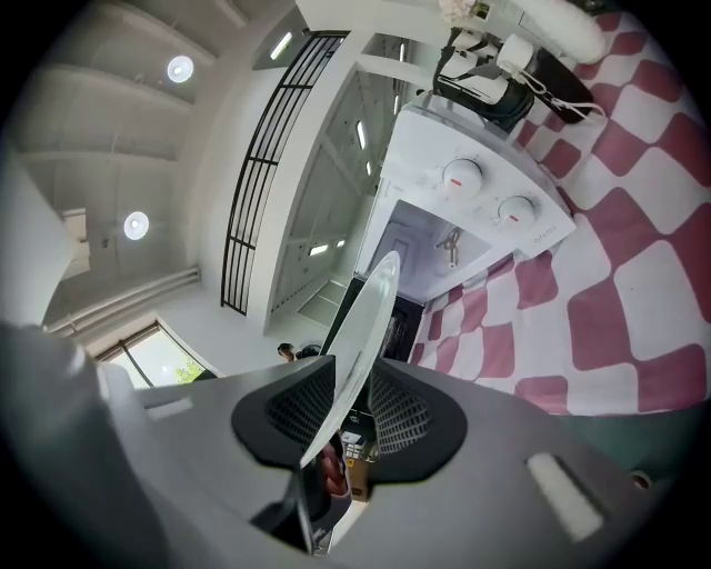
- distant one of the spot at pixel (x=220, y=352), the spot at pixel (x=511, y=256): the spot at pixel (x=220, y=352)
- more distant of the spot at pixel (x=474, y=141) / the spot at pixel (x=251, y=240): the spot at pixel (x=251, y=240)
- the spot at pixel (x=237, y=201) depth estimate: 2.44 meters
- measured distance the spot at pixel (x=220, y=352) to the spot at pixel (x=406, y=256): 3.44 meters
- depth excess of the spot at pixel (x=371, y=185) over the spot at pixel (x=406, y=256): 4.14 meters
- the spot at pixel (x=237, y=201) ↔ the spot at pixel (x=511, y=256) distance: 3.47 meters
